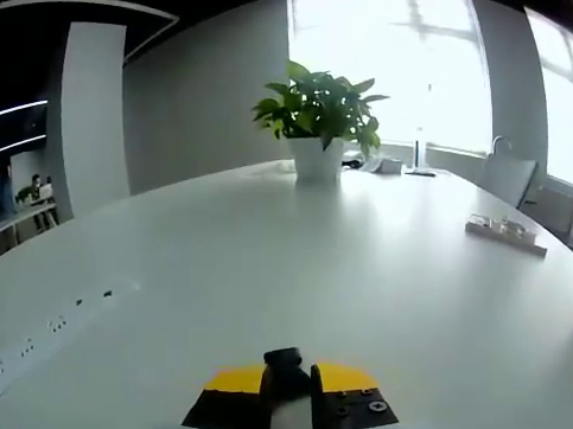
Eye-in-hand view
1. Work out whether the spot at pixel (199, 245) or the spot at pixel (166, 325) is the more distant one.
spot at pixel (199, 245)
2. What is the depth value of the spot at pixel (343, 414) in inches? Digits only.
2.3
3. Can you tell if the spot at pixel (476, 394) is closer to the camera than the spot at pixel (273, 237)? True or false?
True.
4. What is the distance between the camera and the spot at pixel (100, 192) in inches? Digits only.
69.9
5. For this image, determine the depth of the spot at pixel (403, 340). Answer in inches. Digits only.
5.2
